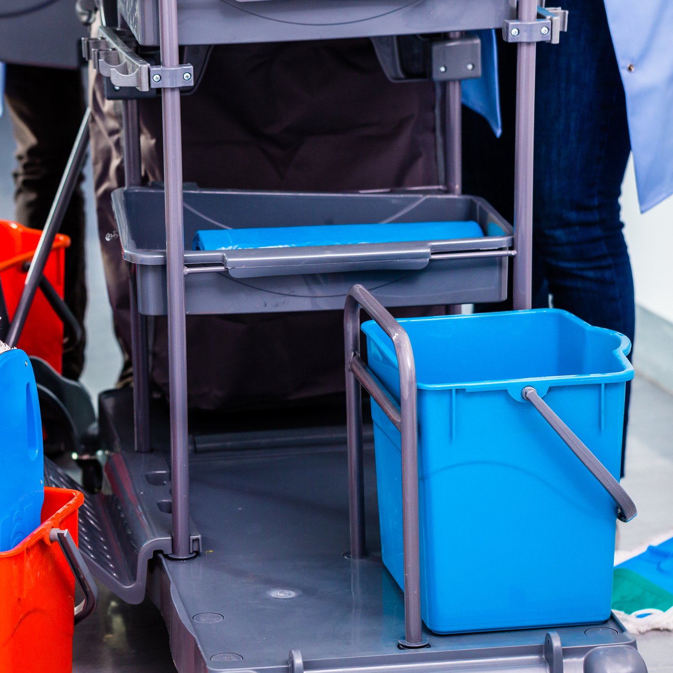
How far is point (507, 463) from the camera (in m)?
3.193
